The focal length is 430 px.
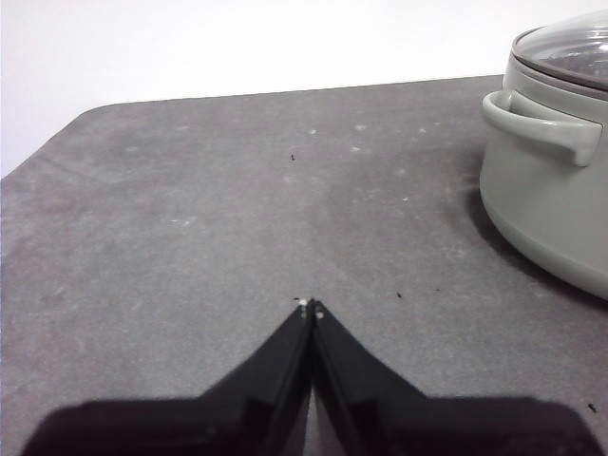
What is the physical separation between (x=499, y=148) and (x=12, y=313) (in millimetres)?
375

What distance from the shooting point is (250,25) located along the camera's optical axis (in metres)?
0.702

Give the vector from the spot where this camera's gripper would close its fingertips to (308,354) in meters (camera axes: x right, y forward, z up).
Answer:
(-0.001, -0.020, -0.006)

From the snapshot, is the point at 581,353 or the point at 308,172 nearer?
the point at 581,353

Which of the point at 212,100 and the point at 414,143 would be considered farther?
the point at 212,100

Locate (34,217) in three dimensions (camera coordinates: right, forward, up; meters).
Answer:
(-0.278, 0.436, 0.011)

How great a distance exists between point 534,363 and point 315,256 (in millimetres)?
171

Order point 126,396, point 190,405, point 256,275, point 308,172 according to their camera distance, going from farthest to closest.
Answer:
point 308,172, point 256,275, point 126,396, point 190,405

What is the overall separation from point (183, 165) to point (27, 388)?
311mm

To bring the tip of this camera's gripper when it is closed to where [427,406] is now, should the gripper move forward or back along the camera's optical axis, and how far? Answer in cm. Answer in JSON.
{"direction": "back", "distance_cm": 7.7}

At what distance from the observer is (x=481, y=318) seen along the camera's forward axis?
28.8cm

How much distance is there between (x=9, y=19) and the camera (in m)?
0.664

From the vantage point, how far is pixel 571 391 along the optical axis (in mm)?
239

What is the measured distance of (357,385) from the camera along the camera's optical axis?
0.082 meters

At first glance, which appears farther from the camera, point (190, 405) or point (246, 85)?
point (246, 85)

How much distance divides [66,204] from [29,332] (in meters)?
0.192

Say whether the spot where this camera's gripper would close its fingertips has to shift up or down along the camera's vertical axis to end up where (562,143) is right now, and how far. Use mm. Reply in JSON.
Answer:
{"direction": "up", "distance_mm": 73}

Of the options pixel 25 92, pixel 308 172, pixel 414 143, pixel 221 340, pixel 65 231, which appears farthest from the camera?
pixel 25 92

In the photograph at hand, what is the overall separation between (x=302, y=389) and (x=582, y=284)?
0.800 feet

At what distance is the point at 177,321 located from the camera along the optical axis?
0.300m

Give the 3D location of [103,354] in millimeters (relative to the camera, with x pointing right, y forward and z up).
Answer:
(-134, 279, -81)

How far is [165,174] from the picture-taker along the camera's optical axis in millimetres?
501

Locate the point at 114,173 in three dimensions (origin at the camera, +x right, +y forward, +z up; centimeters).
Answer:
(-23.2, 51.2, 6.5)

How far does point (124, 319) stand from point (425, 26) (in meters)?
0.662

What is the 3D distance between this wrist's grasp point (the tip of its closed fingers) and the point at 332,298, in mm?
182

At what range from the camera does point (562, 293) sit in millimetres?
303

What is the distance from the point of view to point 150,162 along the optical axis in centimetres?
53.4
